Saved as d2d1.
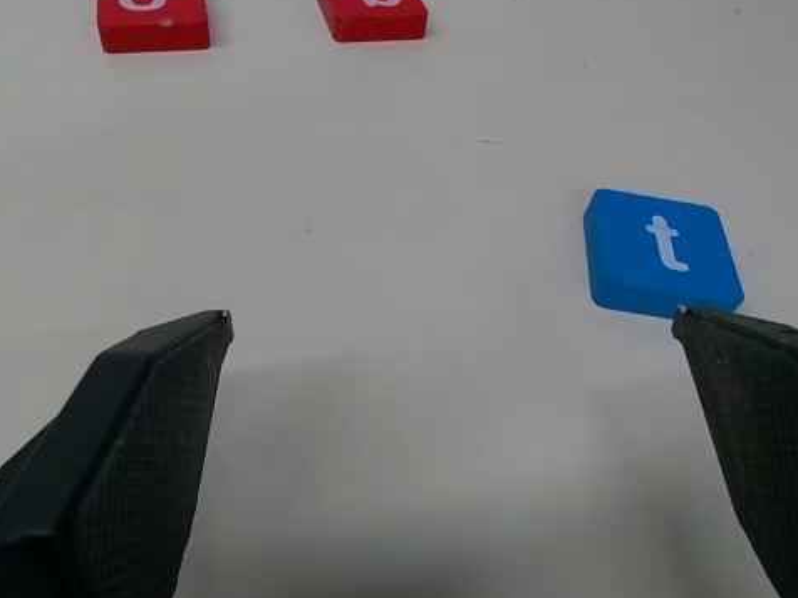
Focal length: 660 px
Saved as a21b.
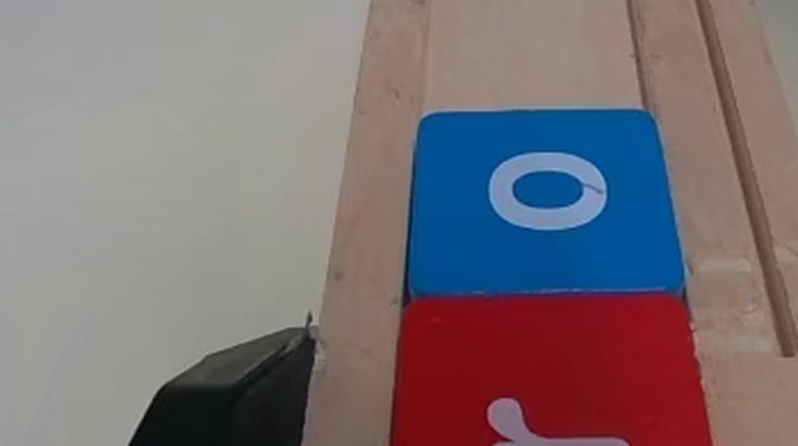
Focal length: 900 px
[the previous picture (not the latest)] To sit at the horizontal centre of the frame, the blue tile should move left.
